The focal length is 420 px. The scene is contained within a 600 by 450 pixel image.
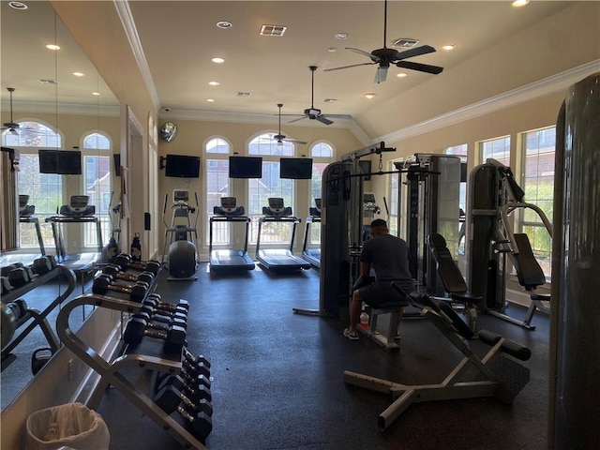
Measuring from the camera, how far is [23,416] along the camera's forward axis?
1.88m

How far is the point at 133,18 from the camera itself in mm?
4742

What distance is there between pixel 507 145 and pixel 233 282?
4950mm

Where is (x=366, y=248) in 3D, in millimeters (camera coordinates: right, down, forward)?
(659, 238, 4207)

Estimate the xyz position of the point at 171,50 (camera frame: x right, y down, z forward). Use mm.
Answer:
(-1770, -2401, 5797)

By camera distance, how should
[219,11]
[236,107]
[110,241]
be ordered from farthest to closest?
[236,107]
[219,11]
[110,241]

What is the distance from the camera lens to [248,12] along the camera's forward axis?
4.63 m

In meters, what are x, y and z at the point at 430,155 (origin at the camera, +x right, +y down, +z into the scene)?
(1.83, -0.98, 5.91)

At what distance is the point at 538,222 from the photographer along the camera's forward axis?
600 cm

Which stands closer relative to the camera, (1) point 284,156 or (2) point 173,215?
(2) point 173,215

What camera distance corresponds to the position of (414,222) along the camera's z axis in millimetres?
6168

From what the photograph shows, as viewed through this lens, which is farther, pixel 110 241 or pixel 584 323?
pixel 110 241

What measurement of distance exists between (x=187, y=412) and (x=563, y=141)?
7.78 feet

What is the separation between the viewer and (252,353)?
3992 millimetres

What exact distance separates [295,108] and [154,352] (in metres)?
7.81

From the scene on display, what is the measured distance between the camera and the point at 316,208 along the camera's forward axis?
9273 mm

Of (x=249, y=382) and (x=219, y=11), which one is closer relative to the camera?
(x=249, y=382)

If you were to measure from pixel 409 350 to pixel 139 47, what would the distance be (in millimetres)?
5011

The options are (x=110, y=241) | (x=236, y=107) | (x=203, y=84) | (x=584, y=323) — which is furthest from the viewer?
(x=236, y=107)

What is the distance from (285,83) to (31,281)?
20.5 feet

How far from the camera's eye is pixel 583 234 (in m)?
1.23

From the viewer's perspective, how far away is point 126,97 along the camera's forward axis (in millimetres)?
4691

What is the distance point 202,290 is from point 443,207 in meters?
3.89
